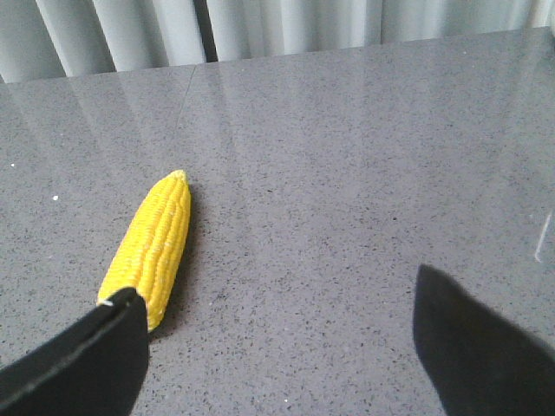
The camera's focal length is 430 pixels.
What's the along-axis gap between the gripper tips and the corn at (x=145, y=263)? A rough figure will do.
About 0.17 m.
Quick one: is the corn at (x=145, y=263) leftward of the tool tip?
Yep.
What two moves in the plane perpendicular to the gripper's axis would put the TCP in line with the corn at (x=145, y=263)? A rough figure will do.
Left 0.10 m, down 0.08 m.
